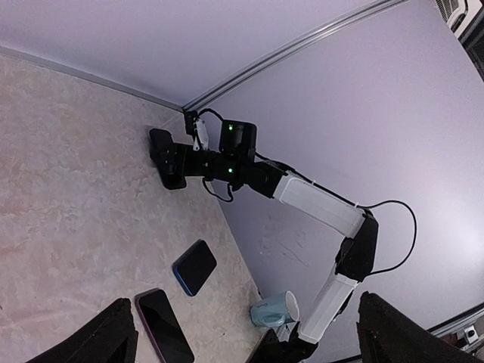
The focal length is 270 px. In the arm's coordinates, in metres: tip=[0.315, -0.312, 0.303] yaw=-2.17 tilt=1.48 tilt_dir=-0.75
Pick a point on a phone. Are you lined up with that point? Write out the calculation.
Phone: at (162, 327)
Going straight down, the gripper lands at: (24, 344)
Error right in the image ≈ 0.196 m
Error up in the image ≈ 0.122 m
Image right, in the arm's axes = (cos(yaw), sin(yaw)) = (cos(-2.17), sin(-2.17)) = (-0.564, -0.826)
Image up, in the arm's axes = (-sin(yaw), cos(yaw)) = (0.826, -0.564)
Move = error right * image right + error up * image up = 0.196 * (-0.564, -0.826) + 0.122 * (0.826, -0.564) = (-0.010, -0.231) m
New position = tip + move = (0.315, -0.312) + (-0.010, -0.231) = (0.305, -0.543) m
Length of the move = sqrt((-0.010)^2 + (-0.231)^2) = 0.231 m
Lined up (within 0.02 m)? 0.231 >= 0.02, so no
